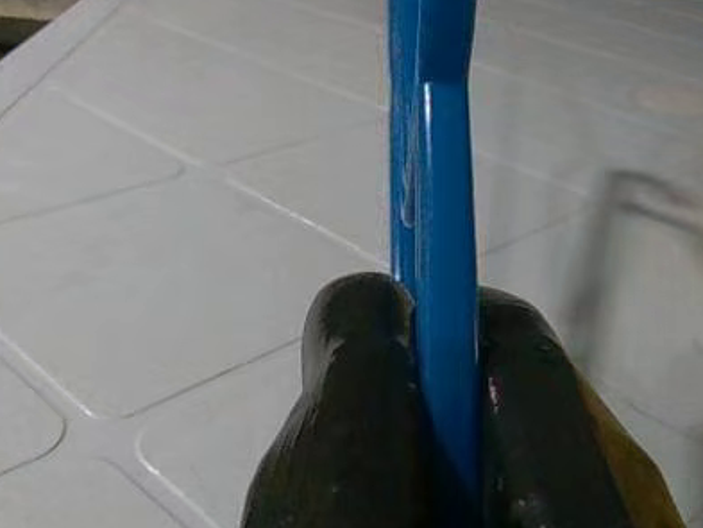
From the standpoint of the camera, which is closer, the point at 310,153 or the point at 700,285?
the point at 700,285

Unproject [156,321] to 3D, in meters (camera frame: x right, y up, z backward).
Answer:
(-0.055, -0.016, -0.210)

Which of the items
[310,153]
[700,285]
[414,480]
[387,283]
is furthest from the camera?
[310,153]

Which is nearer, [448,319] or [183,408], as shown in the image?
[448,319]

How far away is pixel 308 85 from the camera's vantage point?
38.3 cm

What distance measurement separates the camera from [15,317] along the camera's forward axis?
8.07 inches

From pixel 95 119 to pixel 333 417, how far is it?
0.289 meters

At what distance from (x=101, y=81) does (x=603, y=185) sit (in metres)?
0.241

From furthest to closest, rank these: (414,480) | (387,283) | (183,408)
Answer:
(183,408)
(387,283)
(414,480)

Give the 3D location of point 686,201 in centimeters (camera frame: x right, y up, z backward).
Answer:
(14.3, 2.7, -30.6)

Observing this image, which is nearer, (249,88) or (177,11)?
(249,88)

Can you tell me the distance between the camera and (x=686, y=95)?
436 mm

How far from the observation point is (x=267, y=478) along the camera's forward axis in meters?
0.067

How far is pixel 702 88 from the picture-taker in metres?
0.451

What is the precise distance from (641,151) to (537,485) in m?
0.324

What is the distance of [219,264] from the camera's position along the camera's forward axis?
237mm

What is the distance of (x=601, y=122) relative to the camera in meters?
0.380

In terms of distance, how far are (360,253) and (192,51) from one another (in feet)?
0.710

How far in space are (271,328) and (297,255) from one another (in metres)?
0.041

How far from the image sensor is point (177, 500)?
15.9 cm

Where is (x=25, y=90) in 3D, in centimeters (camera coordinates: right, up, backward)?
(-14.8, 7.9, -34.1)

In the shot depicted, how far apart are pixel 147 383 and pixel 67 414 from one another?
0.020 meters

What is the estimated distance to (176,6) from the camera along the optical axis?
0.483m
